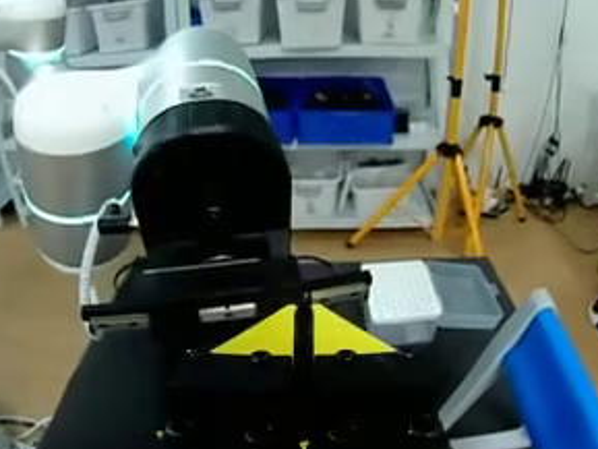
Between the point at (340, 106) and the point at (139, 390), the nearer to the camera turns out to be the point at (139, 390).
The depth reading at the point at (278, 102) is 2.07 m.
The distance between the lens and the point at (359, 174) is 2.15 m.
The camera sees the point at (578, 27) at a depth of 1.95 m.
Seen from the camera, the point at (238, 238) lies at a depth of 0.20 m.
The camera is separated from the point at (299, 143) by 1.85 m.
